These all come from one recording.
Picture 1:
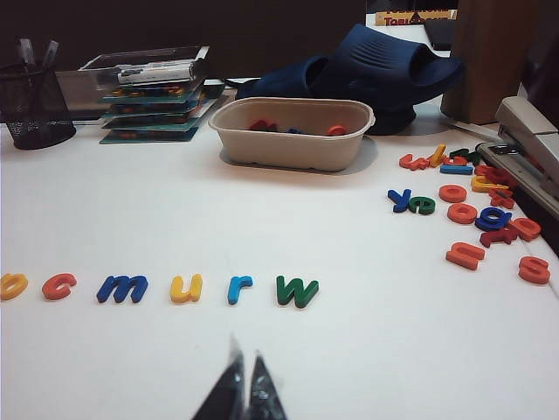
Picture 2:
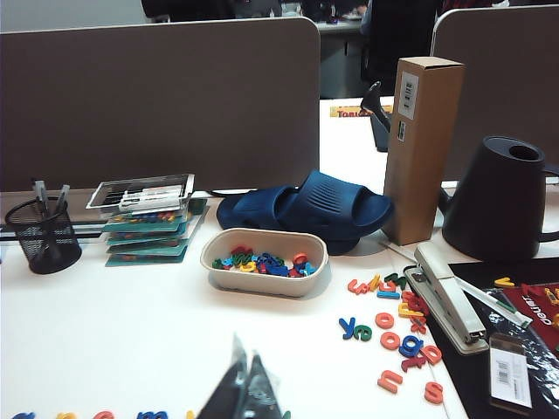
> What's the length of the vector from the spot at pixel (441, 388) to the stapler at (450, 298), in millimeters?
111
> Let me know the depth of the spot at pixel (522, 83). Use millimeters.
708
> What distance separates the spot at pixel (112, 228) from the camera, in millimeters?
693
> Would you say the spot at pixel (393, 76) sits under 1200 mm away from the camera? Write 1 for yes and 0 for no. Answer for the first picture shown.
1
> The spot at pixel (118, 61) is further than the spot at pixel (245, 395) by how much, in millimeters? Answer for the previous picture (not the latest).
392
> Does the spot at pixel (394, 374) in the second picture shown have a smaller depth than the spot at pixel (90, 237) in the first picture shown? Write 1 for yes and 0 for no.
0
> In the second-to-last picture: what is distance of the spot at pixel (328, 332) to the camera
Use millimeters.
264
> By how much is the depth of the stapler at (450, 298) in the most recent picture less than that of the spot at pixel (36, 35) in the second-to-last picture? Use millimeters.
176
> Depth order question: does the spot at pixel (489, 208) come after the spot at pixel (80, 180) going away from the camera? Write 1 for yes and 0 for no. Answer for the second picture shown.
0
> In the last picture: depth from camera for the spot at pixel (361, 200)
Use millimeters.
666
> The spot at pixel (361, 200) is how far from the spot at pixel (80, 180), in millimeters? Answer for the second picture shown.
571
